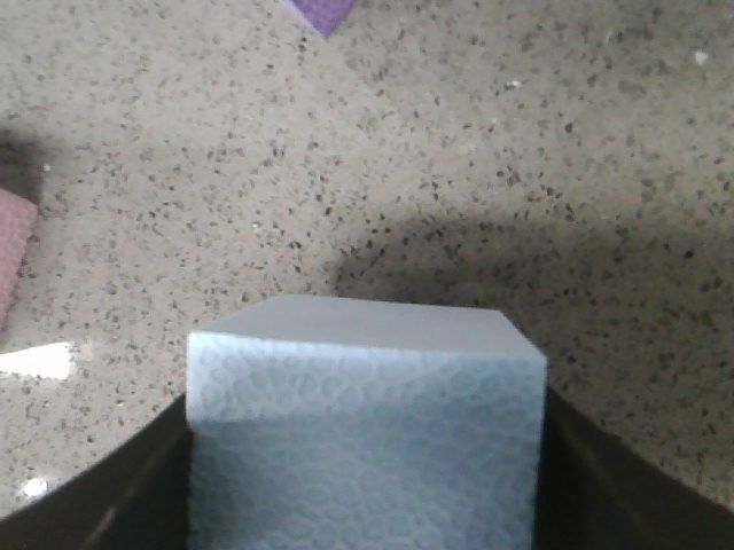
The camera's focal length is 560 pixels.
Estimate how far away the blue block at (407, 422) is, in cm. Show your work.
Actual size ≈ 5.7 cm
Endpoints: (189, 422), (540, 422)
Size in the image = 540 − 189 = 351 px
Distance = focal length × actual size / size in the image = 560 × 5.7 / 351 = 9.1 cm
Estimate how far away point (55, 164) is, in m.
0.199
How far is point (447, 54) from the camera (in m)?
0.164
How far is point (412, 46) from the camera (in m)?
0.166
